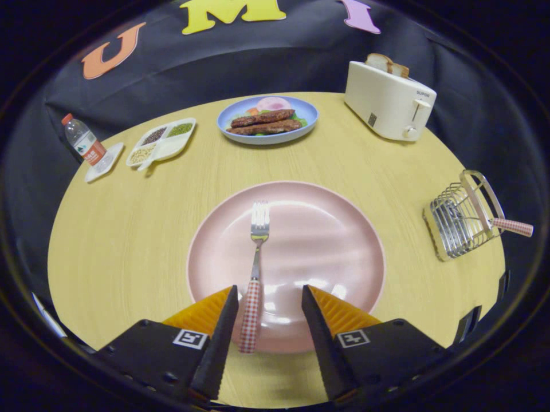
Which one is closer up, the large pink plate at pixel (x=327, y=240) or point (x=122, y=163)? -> That's the large pink plate at pixel (x=327, y=240).
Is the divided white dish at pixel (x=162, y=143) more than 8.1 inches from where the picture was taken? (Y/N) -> Y.
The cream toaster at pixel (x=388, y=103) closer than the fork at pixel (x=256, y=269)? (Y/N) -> N.
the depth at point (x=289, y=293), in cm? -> About 17.0 centimetres from the camera.
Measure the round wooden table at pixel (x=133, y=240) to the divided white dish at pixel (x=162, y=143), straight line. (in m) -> I'd say 0.243 metres.
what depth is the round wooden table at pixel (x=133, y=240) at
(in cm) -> Its depth is about 21.6 centimetres.
